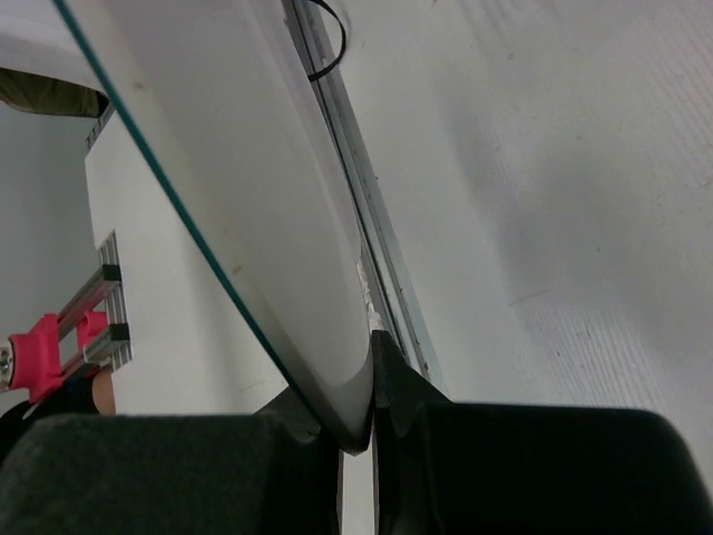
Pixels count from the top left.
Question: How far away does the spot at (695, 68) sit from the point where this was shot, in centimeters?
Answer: 25 cm

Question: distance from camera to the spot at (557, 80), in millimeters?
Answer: 301 mm

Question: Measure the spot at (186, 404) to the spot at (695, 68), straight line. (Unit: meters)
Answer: 0.63 m

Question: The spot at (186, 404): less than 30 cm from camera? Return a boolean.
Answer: false

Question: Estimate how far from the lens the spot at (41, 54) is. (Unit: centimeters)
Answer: 31 cm

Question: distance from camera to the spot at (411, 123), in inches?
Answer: 15 in

